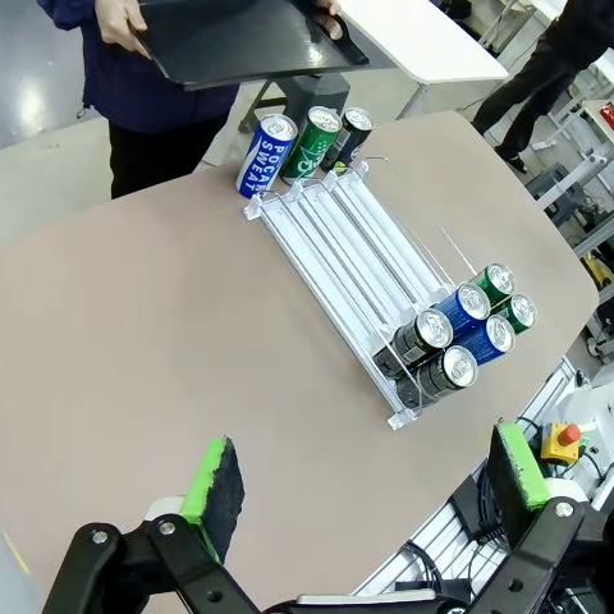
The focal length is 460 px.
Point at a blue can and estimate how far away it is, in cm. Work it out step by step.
Position in the image: (274, 137)
Edge pixels: (249, 150), (281, 163)
Span in pixels = √((281 - 249)² + (163 - 150)²) = 35 px
Actual span ≈ 4.8 cm
Distance from the camera = focal length × actual span / span in pixels = 460 × 4.8 / 35 = 63.1 cm
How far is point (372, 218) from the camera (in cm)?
75.2
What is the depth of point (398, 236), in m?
0.759
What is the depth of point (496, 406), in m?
0.705
